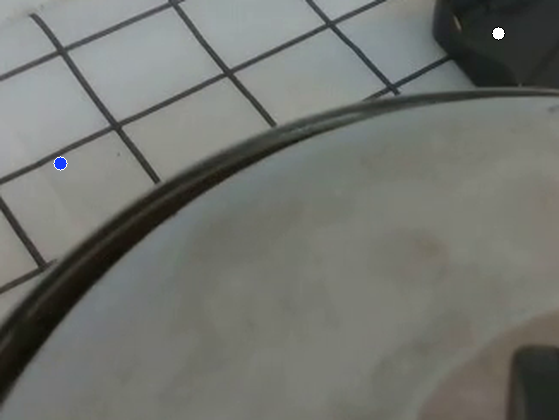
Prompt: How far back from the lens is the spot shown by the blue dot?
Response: ~373mm

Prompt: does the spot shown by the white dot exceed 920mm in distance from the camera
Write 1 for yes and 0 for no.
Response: 0

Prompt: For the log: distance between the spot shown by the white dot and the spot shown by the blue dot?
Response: ~179mm

